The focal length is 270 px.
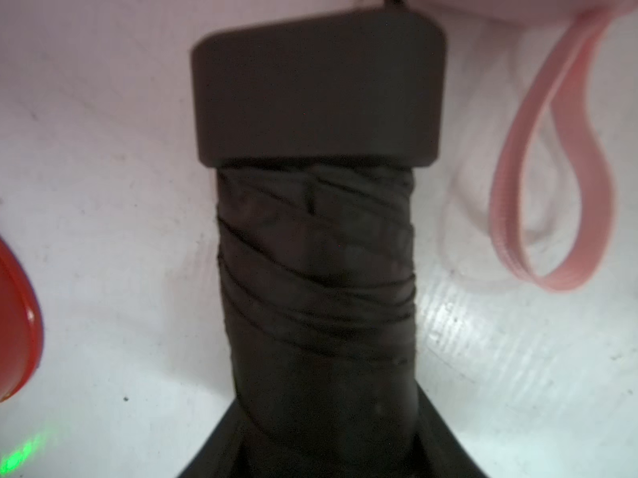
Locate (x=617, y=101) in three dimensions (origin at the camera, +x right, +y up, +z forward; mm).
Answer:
(74, 32, 63)

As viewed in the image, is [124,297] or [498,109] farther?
[124,297]

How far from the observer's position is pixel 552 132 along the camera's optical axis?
6.6 cm

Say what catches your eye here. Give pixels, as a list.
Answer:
- black folded umbrella (317, 248)

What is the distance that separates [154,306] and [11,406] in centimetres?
8.6

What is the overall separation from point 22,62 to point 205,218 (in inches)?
2.58

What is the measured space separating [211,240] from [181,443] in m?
0.086

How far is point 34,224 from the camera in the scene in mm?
94

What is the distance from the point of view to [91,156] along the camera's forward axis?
8.5 centimetres

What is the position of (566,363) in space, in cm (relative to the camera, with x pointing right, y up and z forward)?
(8.0, -3.8, 8.4)

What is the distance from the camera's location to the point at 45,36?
0.077m

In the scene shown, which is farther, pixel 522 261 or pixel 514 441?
pixel 514 441

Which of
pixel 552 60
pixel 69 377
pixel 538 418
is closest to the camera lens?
pixel 552 60

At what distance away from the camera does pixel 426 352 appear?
8.9cm

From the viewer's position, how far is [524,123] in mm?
66

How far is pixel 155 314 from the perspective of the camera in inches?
3.85

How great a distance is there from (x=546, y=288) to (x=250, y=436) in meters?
0.086

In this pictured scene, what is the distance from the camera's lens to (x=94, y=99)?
3.17 inches
